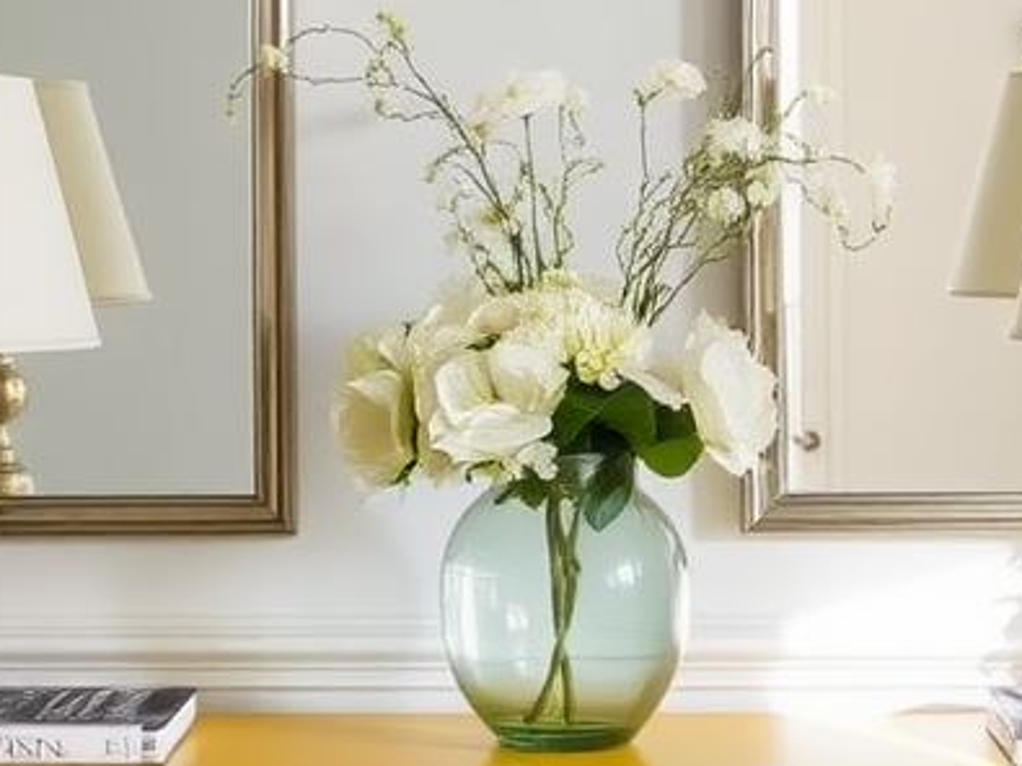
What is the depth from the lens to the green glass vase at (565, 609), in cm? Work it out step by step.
Edges: (576, 464), (574, 753)
Actual span parallel to the image plane ~ 25.2 cm
Apparent span = sqrt((576 - 574)**2 + (753 - 464)**2) = 289 px
Focal length ~ 2940 px
Depth = focal length * actual span / apparent span = 2940 * 25.2 / 289 = 256.4 cm
